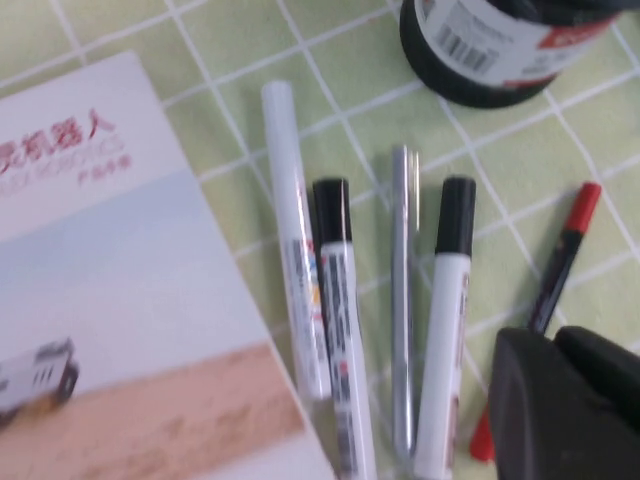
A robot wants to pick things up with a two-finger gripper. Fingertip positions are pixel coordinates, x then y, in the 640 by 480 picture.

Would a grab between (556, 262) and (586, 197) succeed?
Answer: No

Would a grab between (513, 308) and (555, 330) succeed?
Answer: Yes

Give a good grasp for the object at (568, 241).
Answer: [[530, 241], [593, 269]]

